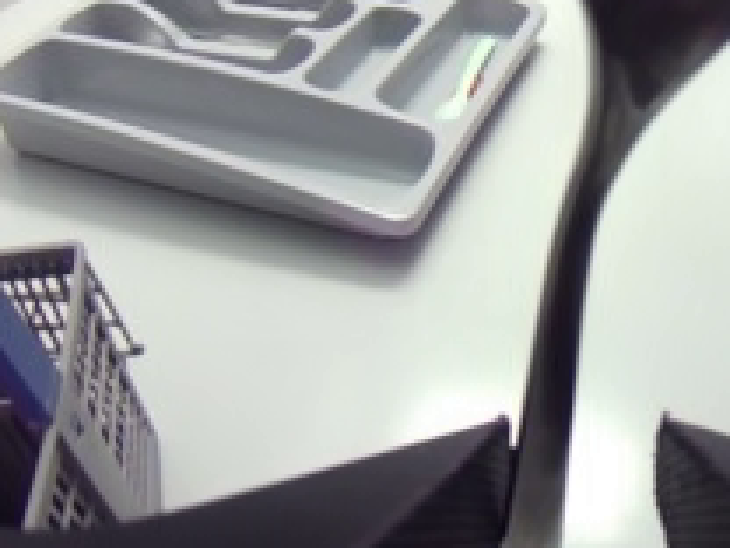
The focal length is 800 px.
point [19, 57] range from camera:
55.4 centimeters.
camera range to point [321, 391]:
38.0 centimeters.
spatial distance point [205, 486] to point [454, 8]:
41.1 centimeters.
